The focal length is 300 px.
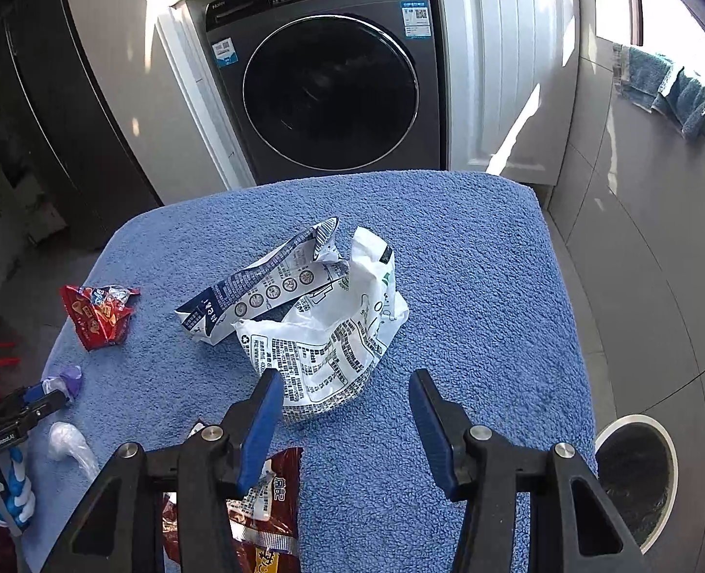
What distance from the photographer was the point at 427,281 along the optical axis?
0.723 feet

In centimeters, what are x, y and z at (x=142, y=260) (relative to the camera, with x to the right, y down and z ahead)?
(-26.5, -3.6, 31.1)

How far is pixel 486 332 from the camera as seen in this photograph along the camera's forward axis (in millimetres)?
187

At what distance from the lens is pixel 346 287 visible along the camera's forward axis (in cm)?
18.6

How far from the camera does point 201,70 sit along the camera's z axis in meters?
0.64

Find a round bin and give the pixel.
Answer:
(638, 476)

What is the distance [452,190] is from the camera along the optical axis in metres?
0.28

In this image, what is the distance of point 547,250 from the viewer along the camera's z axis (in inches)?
8.71

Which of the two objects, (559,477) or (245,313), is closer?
(559,477)

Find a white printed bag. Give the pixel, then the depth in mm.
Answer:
(322,340), 182 mm

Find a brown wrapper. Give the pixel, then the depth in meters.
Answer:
[268,510], 0.120 meters

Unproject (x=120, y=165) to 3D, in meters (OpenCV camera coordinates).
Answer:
(-0.910, -0.494, 0.847)

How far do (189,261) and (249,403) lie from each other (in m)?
0.25

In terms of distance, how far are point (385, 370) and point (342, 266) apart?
0.09 m

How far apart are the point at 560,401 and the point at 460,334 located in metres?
0.08

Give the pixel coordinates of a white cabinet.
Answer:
[506,59]

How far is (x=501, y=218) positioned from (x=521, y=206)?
0.03 m

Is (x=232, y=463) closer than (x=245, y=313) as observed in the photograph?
Yes

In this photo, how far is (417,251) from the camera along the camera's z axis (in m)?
0.24

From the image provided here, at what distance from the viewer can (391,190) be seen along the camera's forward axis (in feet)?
0.97

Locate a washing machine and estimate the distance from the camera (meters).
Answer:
(331,88), 0.663 meters

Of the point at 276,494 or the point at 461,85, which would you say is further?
the point at 461,85
